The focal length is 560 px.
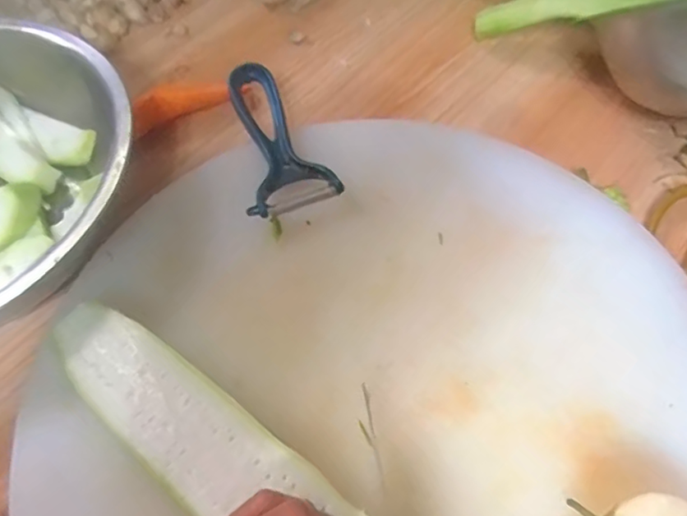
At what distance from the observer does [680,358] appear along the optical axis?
329mm

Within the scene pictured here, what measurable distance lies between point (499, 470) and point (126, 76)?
0.454m

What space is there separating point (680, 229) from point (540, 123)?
14.1 centimetres

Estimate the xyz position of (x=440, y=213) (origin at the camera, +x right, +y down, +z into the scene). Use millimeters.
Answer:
(68, -31, 391)

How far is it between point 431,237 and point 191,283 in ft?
0.539

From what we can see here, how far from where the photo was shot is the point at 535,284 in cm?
36.4

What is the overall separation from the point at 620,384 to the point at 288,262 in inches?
8.54

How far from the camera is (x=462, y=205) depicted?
1.291 feet

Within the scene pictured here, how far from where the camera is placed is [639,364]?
0.331m

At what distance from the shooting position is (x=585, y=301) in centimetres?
35.6

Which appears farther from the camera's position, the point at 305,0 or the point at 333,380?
the point at 305,0

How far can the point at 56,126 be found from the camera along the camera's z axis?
44.4cm

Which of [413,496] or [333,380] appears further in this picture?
[333,380]

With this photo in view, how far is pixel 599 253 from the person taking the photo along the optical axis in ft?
1.223

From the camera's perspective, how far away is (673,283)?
0.356 metres

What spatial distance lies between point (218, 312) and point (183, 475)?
0.347 feet

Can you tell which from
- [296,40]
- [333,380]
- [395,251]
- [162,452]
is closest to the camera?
[162,452]

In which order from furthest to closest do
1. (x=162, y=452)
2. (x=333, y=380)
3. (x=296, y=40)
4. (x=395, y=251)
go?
(x=296, y=40) → (x=395, y=251) → (x=333, y=380) → (x=162, y=452)

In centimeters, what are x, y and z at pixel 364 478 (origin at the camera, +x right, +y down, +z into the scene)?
(1.1, 11.7, 29.6)

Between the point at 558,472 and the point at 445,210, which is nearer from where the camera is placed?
the point at 558,472

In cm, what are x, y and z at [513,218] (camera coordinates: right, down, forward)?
(11.9, -2.7, 38.9)

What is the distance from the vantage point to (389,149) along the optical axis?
0.424 m

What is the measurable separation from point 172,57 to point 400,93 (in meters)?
0.218
